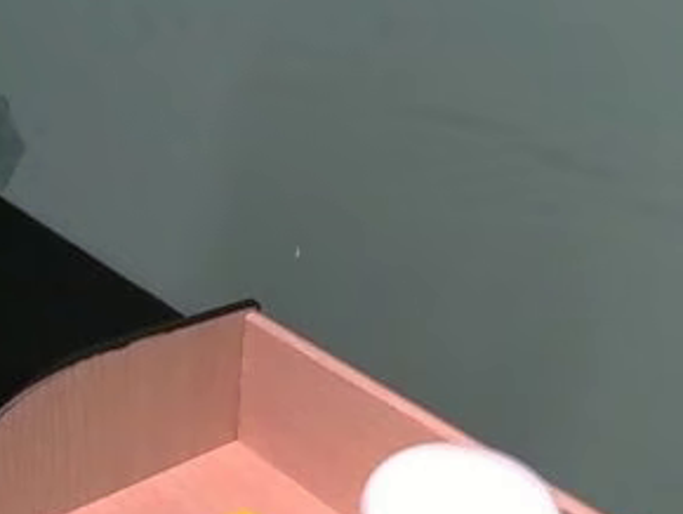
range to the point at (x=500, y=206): 42.1 centimetres
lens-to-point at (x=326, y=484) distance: 31.0 centimetres
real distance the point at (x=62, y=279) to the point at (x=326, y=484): 38.4 centimetres
